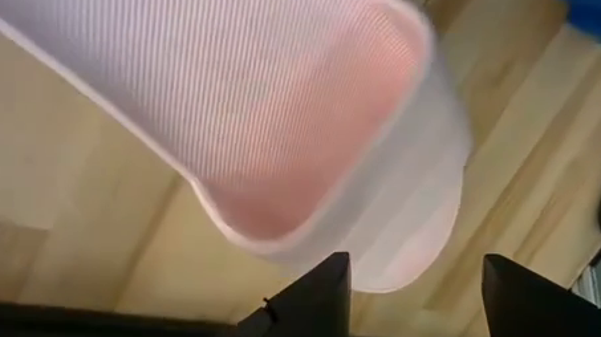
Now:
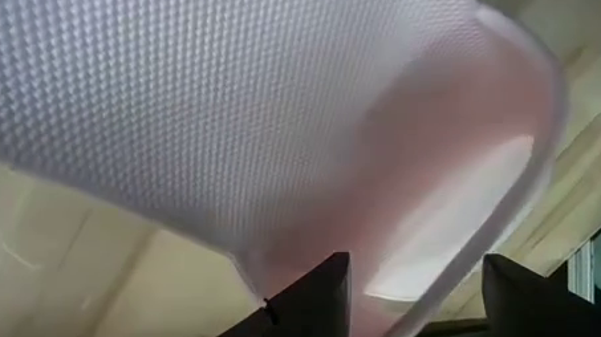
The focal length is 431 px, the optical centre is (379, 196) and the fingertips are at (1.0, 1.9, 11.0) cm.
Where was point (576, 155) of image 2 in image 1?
[540, 165]
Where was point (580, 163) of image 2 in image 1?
[546, 176]
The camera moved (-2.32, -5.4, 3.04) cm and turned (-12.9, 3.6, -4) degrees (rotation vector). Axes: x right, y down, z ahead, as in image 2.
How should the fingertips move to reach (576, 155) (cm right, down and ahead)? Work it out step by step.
Match in image 1: (540, 165)
Lens distortion: small
Corrected for the turn = (540, 165) rotated by (12.9, -3.6, 4) degrees = (521, 77)
Parallax in y = 77 − 155 = -78 px
Pixels from centre = 77 − 196 = -119 px
Depth = (focal length × move down − pixels from centre × move ahead) / parallax = (431 × (-5.4) − (-119) × 3.04) / (-78) = (-2327.4 − (-361.76)) / (-78) = -1965.64 / (-78) = 25.2 cm
Right of the camera = (x − centre x) × depth / focal length = (576 − 379) × 25.2 / 431 = 11.5 cm
Down from the camera = (y − centre y) × depth / focal length = (155 − 196) × 25.2 / 431 = -2.4 cm
From the fingertips = (right, down, depth) − fingertips = (11.5, -2.4, 25.2) − (1.0, 1.9, 11.0) = (10.5, -4.3, 14.2) cm
Between the fingers? no
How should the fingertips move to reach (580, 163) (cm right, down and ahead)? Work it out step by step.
Match in image 1: (546, 176)
Lens distortion: small
Corrected for the turn = (546, 176) rotated by (12.9, -3.6, 4) degrees = (525, 89)
Parallax in y = 89 − 163 = -74 px
Pixels from centre = 89 − 196 = -107 px
Depth = (focal length × move down − pixels from centre × move ahead) / parallax = (431 × (-5.4) − (-107) × 3.04) / (-74) = (-2327.4 − (-325.28)) / (-74) = -2002.12 / (-74) = 27.1 cm
Right of the camera = (x − centre x) × depth / focal length = (580 − 379) × 27.1 / 431 = 12.6 cm
Down from the camera = (y − centre y) × depth / focal length = (163 − 196) × 27.1 / 431 = -2.1 cm
From the fingertips = (right, down, depth) − fingertips = (12.6, -2.1, 27.1) − (1.0, 1.9, 11.0) = (11.6, -4.0, 16.1) cm
Between the fingers? no
